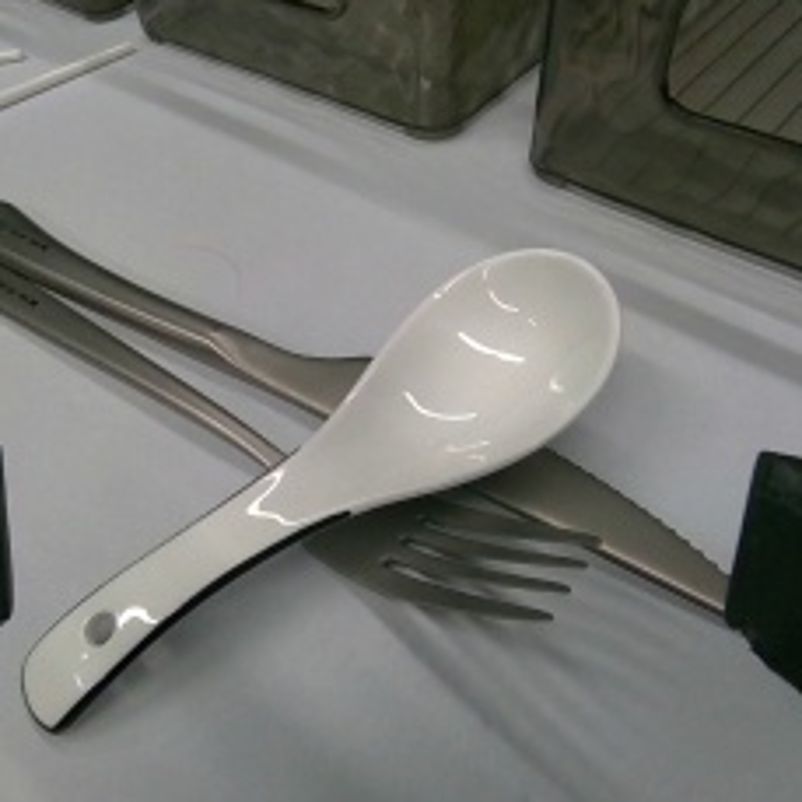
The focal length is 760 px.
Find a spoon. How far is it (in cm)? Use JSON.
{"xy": [485, 376], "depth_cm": 14.9}
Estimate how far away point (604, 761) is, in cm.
12.1
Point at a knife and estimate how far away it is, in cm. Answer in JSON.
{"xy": [541, 488], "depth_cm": 15.1}
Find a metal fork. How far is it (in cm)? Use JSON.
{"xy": [411, 548], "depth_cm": 14.8}
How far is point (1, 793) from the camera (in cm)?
13.1
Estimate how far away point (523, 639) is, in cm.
13.5
